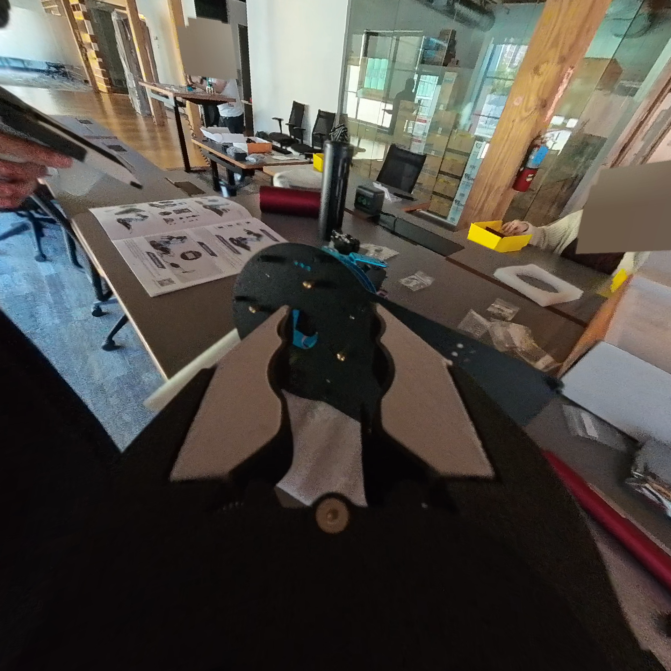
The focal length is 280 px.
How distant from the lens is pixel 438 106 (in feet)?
12.60

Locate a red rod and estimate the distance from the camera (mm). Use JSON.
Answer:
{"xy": [617, 526], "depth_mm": 234}

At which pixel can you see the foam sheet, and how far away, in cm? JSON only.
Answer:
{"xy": [319, 446], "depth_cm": 26.6}

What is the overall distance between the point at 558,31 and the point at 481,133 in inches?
77.29

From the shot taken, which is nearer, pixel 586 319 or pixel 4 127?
pixel 4 127

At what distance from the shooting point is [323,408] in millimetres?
296

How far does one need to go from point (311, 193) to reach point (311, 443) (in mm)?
617

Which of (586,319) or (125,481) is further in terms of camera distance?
(586,319)

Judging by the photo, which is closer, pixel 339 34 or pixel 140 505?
pixel 140 505

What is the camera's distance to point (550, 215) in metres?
4.49

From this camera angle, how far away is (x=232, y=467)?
0.06 meters

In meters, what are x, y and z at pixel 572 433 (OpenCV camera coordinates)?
(0.265, 0.110, 0.315)

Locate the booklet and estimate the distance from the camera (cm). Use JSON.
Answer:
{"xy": [181, 239], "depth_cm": 54.3}

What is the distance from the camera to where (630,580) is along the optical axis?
218 millimetres

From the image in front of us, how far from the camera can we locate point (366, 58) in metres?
4.23

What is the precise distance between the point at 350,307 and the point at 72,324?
7.504 feet

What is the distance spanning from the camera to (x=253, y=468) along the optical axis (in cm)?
6.6

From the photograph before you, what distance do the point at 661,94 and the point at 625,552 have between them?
7.62m

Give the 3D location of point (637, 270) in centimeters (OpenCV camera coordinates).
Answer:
(50.7, -10.9, 47.3)

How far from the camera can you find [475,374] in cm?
21.8
